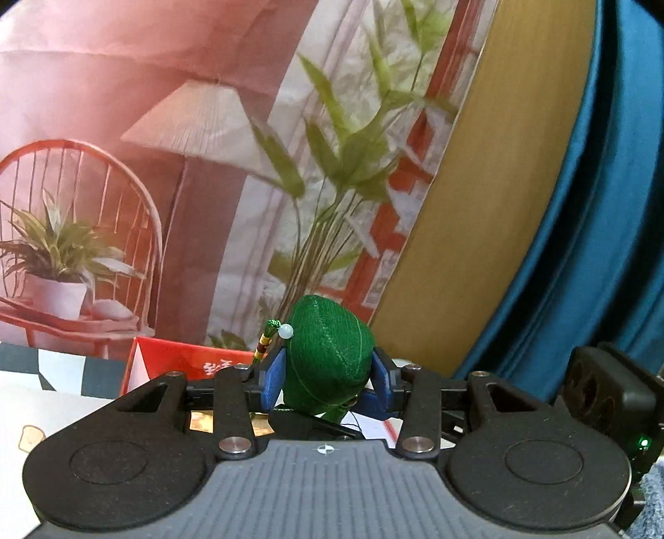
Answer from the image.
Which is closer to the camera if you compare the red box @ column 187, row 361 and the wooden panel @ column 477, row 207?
the red box
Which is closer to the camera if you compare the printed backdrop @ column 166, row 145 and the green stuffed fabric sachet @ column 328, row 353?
the green stuffed fabric sachet
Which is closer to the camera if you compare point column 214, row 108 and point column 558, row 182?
point column 214, row 108
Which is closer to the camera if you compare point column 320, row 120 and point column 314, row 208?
point column 320, row 120
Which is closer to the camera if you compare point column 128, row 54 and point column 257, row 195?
point column 128, row 54
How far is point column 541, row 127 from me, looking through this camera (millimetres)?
approx. 555 millimetres
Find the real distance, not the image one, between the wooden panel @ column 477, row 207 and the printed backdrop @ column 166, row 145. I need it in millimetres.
approx. 652 millimetres
